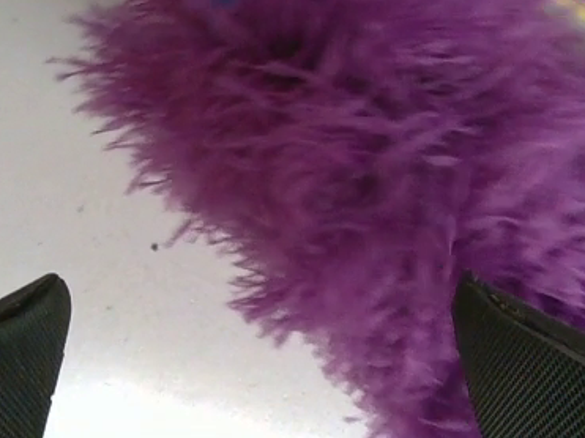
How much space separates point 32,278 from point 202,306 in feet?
0.331

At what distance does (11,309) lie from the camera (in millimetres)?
115

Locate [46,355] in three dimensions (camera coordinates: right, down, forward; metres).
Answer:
(-0.053, 0.030, 0.132)

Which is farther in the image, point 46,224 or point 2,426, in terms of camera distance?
point 46,224

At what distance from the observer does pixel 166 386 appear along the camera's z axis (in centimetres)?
37.5

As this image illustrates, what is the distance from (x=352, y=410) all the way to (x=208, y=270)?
0.134 meters

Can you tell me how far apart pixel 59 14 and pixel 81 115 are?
59 mm

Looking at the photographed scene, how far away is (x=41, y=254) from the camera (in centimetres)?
35.1

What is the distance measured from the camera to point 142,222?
1.203ft

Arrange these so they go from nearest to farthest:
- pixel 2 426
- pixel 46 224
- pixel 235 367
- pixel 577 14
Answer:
pixel 2 426 < pixel 577 14 < pixel 46 224 < pixel 235 367

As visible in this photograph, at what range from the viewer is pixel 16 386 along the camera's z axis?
11.5 centimetres

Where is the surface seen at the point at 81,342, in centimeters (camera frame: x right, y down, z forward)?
(-12.4, 7.3, 35.9)

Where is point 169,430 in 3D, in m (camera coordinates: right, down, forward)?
(-0.075, 0.130, 0.377)

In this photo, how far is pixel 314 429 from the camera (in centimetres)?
40.3

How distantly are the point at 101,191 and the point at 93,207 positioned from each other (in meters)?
0.010

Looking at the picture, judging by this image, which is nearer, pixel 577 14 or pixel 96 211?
pixel 577 14

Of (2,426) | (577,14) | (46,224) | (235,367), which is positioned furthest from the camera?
(235,367)

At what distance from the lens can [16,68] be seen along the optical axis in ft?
1.125

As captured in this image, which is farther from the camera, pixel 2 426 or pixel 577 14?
pixel 577 14

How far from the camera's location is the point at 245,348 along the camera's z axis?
388mm

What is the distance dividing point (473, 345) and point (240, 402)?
0.275 meters

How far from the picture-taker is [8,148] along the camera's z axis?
34.4cm

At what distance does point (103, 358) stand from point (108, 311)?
0.093ft
